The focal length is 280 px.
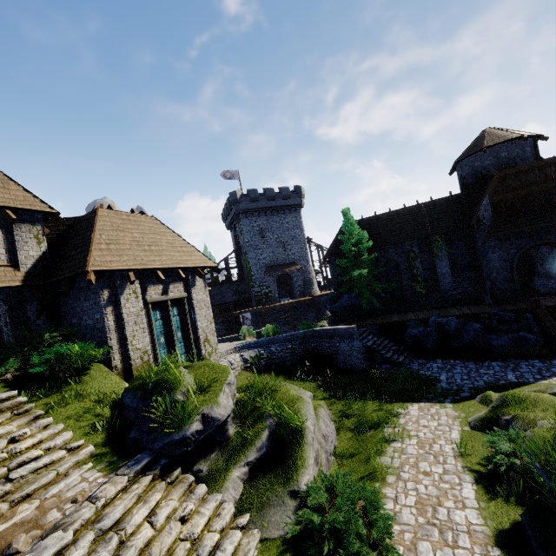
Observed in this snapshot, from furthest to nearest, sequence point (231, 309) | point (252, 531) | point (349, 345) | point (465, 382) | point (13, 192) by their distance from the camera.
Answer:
point (231, 309)
point (349, 345)
point (465, 382)
point (13, 192)
point (252, 531)

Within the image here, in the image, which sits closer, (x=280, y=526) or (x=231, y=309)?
(x=280, y=526)

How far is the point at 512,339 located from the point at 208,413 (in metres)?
16.9

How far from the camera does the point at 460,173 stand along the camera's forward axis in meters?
24.5

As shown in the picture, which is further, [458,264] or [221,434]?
[458,264]

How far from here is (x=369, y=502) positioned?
20.1 ft

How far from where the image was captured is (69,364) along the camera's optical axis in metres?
8.86

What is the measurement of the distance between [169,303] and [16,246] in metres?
6.03

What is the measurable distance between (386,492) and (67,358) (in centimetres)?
992

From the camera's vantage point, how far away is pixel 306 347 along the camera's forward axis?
1944 centimetres

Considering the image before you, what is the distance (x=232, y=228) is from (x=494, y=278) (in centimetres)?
3693

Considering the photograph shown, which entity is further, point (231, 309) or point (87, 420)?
point (231, 309)

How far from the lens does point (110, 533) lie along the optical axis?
504 centimetres

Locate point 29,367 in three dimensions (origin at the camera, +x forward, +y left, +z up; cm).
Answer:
(868, 777, -281)

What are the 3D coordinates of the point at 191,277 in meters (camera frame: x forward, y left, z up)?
(14.48, 4.50, 0.02)

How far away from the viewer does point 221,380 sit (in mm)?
8383

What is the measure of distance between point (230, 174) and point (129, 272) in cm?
3437

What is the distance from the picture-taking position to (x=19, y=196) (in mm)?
11117

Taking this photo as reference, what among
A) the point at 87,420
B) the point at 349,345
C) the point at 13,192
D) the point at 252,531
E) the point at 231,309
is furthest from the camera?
the point at 231,309

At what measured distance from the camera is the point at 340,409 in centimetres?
1245

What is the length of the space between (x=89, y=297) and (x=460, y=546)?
1290 centimetres

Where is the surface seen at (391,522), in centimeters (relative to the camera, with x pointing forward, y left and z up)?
(620, -253, -546)

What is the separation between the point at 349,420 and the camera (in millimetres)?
11875
